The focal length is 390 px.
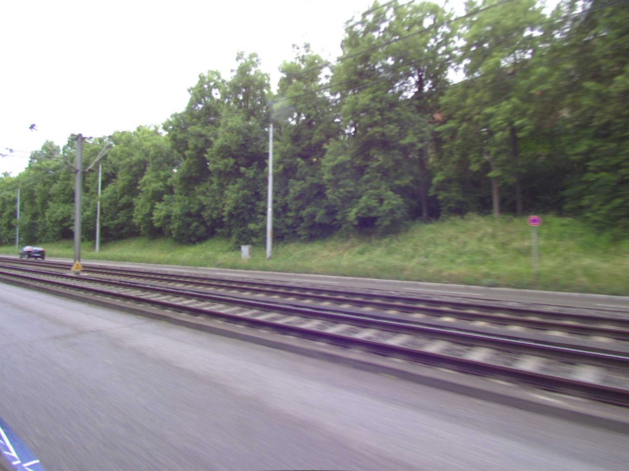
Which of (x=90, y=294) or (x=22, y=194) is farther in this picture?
(x=22, y=194)

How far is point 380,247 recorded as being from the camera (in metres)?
23.9

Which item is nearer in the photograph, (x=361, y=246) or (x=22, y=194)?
(x=361, y=246)

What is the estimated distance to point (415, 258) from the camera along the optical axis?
21.5 metres

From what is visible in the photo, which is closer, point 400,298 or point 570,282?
point 400,298

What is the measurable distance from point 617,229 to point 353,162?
1464 cm

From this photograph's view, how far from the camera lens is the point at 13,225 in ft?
223

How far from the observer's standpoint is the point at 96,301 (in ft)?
31.7

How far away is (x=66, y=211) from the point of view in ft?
190

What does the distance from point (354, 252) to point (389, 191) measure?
4.90m

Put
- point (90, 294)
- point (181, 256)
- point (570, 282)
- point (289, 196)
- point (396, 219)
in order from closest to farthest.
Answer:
1. point (90, 294)
2. point (570, 282)
3. point (396, 219)
4. point (289, 196)
5. point (181, 256)

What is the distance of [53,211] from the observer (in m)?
59.8

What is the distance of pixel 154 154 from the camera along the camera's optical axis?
144 feet

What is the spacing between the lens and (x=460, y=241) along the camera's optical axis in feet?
71.1

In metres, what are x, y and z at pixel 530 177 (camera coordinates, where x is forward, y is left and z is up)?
(29.30, -16.01, 4.21)

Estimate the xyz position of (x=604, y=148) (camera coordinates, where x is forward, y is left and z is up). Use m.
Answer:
(17.94, -13.14, 3.86)

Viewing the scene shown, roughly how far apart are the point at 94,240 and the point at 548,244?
54555mm

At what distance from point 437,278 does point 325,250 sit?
31.0 ft

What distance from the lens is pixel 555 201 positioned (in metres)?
27.4

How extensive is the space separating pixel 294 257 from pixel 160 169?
88.8 ft

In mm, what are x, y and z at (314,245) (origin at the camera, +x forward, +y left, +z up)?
(27881, -5, -697)

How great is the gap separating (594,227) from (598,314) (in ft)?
40.5

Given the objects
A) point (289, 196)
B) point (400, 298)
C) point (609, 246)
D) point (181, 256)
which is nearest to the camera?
point (400, 298)
